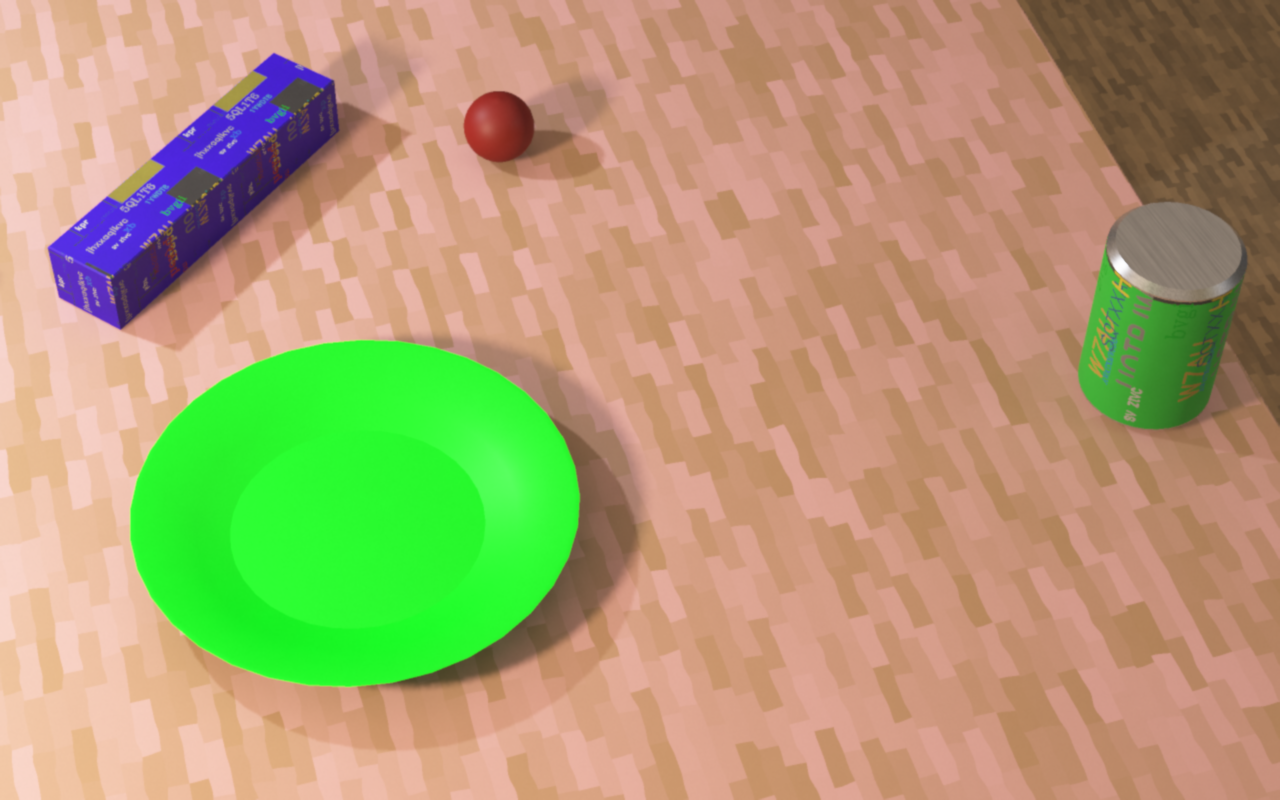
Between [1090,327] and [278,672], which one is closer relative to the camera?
[278,672]

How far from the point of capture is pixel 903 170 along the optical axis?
1492mm

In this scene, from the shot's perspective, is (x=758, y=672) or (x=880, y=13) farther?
(x=880, y=13)

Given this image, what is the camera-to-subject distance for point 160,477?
1294 millimetres

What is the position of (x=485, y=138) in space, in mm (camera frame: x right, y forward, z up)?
(-92, 1462, 156)

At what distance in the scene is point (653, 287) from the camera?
1.422 m

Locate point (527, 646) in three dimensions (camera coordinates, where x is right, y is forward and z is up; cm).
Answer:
(-5.7, 125.0, -12.5)

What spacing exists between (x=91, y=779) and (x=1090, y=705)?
1.622 ft

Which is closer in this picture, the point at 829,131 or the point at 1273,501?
the point at 1273,501

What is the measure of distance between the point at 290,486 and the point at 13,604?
0.156 metres

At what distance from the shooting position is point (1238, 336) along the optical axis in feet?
8.549

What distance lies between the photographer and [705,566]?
128.6 centimetres

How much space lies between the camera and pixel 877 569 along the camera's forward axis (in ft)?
4.222

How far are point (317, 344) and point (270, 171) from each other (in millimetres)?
152

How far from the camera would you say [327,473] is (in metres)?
1.319

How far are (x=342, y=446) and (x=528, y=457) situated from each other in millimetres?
103

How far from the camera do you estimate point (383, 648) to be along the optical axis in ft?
4.049

